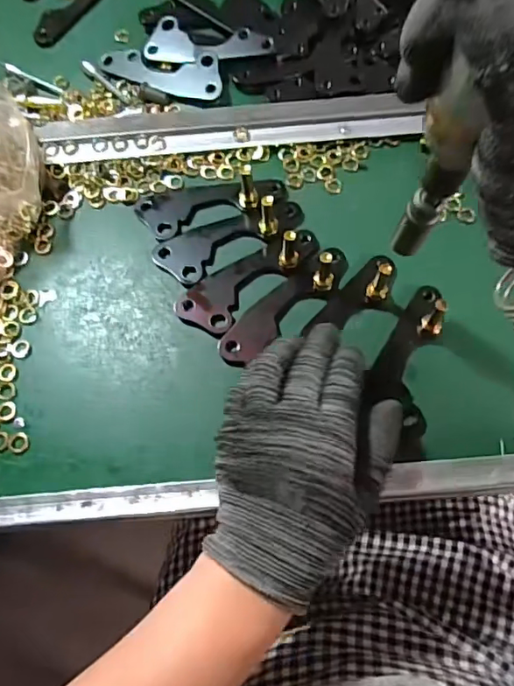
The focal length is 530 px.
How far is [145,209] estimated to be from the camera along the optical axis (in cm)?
39.5

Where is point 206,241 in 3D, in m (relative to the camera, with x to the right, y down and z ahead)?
(-0.037, -0.074, 0.385)

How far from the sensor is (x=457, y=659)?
0.355 meters

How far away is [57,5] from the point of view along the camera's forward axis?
1.574ft

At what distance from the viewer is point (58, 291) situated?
14.99 inches

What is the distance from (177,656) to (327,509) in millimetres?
103

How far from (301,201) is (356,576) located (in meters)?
0.323

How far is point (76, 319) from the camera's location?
0.371 m

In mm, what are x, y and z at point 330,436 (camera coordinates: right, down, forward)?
(38, 48, 267)

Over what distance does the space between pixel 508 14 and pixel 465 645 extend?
407mm

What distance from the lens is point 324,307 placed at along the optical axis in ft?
1.191

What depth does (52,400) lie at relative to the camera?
1.146ft

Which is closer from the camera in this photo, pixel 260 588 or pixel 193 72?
pixel 260 588

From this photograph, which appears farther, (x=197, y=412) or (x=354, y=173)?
(x=354, y=173)

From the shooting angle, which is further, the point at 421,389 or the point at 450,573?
the point at 450,573

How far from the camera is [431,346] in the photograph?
1.145 feet

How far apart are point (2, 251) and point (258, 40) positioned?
26.3cm

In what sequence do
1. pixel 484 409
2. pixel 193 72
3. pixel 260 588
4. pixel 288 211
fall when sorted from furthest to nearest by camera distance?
pixel 193 72, pixel 288 211, pixel 484 409, pixel 260 588

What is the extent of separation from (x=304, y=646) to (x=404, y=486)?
0.142m

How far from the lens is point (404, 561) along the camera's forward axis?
1.493ft

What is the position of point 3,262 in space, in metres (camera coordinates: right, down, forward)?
(-0.181, -0.058, 0.381)

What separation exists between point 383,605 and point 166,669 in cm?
20.5

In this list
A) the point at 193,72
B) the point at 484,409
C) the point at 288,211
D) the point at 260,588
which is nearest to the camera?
the point at 260,588
